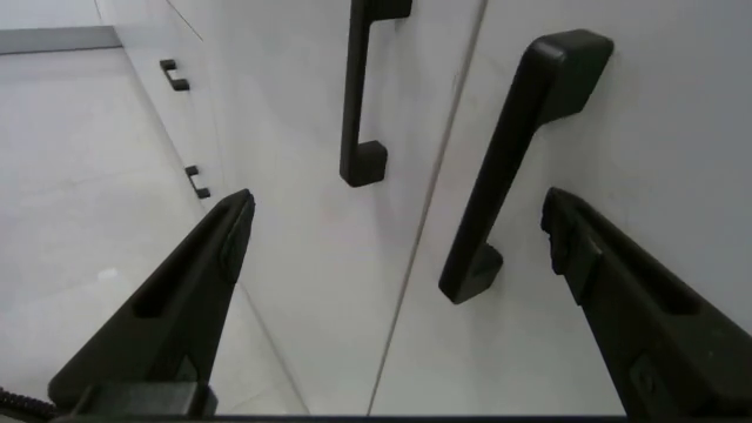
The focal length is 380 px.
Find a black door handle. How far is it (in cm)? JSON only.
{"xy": [565, 58], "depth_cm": 8.6}
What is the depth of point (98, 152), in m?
1.08
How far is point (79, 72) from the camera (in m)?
1.43
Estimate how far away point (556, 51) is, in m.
0.09
